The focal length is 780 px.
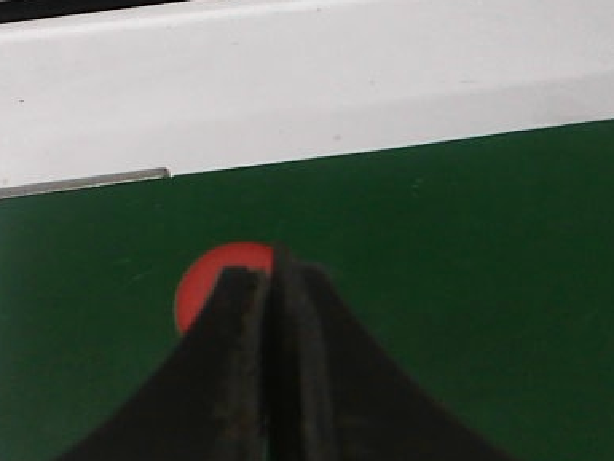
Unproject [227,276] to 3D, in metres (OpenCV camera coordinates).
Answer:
(-0.012, 0.007, 0.117)

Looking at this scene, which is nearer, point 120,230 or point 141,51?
point 120,230

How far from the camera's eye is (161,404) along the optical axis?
0.263ft

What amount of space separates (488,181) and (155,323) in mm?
145

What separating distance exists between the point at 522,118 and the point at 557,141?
3.64 inches

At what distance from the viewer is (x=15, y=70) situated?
17.25 inches

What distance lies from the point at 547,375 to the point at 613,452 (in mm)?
30

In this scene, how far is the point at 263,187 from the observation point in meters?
0.324

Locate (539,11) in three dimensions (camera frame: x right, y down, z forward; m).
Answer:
(0.138, -0.129, 0.460)

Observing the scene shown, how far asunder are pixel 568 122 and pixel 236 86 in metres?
0.180

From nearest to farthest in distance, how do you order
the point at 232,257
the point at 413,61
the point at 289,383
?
the point at 289,383 → the point at 232,257 → the point at 413,61

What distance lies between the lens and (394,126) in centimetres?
42.1

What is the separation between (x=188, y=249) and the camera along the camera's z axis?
31.2 centimetres

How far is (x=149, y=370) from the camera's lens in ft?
0.952

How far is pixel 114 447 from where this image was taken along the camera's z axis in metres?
0.071

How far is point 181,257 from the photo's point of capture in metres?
0.310

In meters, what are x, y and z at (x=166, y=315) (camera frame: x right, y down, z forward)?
(-0.053, 0.032, 0.300)

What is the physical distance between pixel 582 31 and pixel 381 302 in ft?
0.804

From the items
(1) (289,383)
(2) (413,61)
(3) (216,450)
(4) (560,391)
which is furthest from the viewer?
(2) (413,61)

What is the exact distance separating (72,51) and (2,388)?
22.7cm

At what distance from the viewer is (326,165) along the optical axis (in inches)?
12.94

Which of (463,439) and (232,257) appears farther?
(232,257)

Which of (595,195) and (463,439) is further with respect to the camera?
(595,195)
